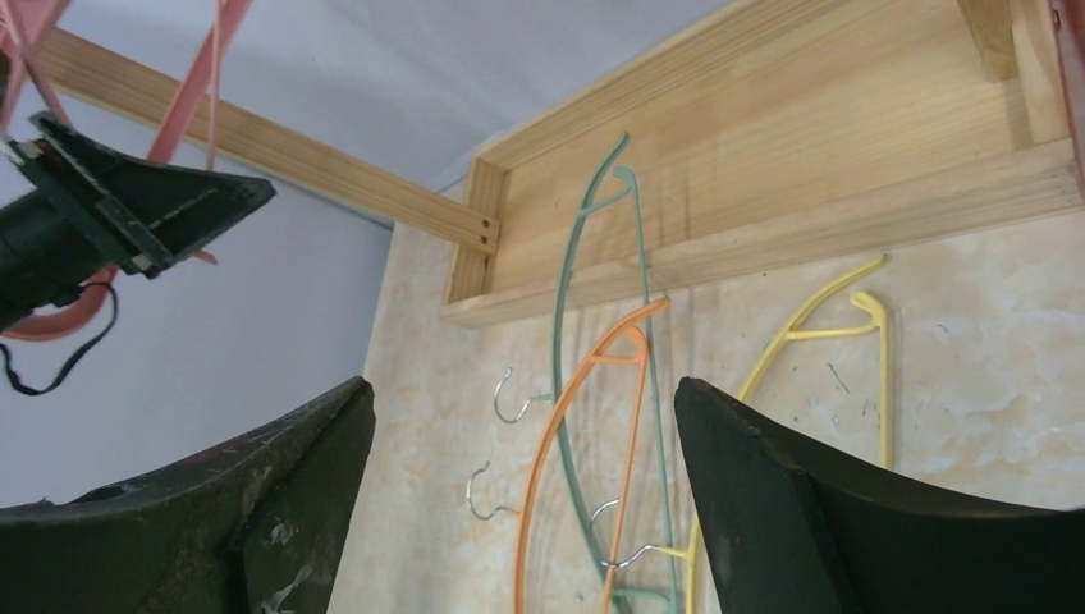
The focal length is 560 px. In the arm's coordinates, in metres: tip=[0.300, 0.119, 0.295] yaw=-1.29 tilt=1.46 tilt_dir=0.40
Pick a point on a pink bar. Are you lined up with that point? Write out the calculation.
Pink bar: at (170, 140)
Spot straight below the gripper: (887, 518)
Error right in the picture ≈ -0.317 m
Error up in the picture ≈ 0.279 m
Picture right, in the arm's axes = (cos(yaw), sin(yaw)) = (cos(-1.29), sin(-1.29)) = (0.277, -0.961)
Picture up, in the arm's axes = (-sin(yaw), cos(yaw)) = (0.961, 0.277)
Move = error right · picture right + error up · picture up = -0.317 · (0.277, -0.961) + 0.279 · (0.961, 0.277) = (0.180, 0.382) m
Goal = tip + move = (0.300, 0.119) + (0.180, 0.382) = (0.480, 0.501) m
Length of the move = √(0.180² + 0.382²) = 0.422 m
Lined up (within 0.02 m)? 0.422 ≥ 0.02, so no
